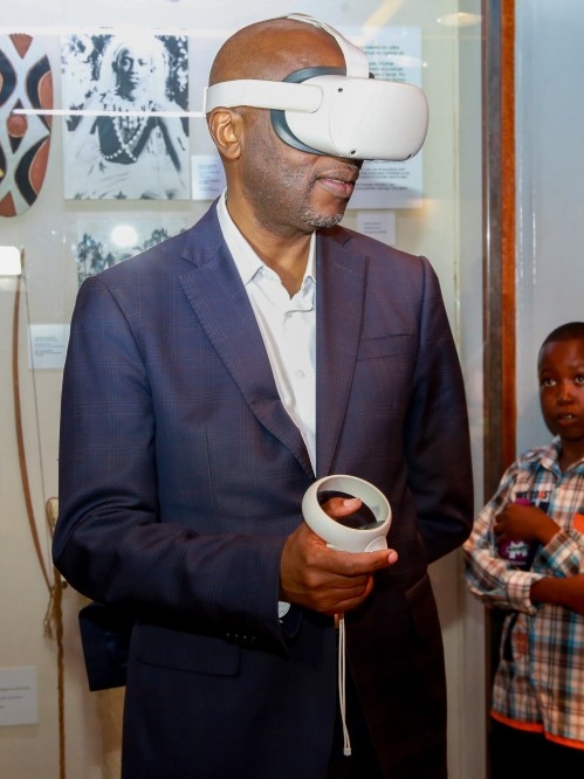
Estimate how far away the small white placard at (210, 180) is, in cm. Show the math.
Opposite edges: (208, 155), (208, 201)
Actual span ≈ 11.9 cm
Span in the image = 201 − 155 = 46 px
Focal length ≈ 1160 px
Distance from the camera = focal length × actual span / span in the image = 1160 × 11.9 / 46 = 300.1 cm
